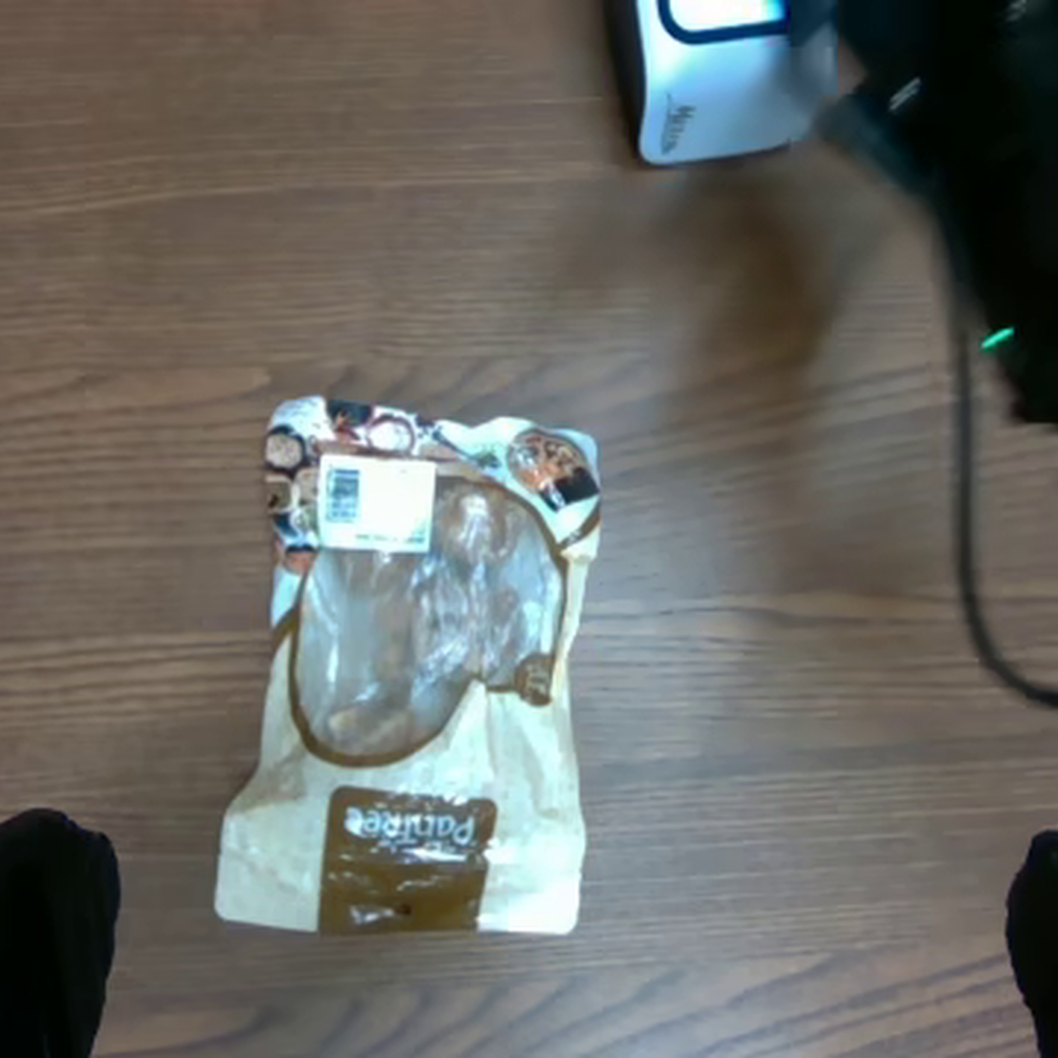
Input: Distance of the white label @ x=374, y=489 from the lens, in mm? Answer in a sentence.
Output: Measured from the camera, the white label @ x=374, y=489 is 410 mm away.
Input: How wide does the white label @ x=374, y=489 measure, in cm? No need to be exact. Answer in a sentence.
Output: The physical width of the white label @ x=374, y=489 comes out to 5 cm.
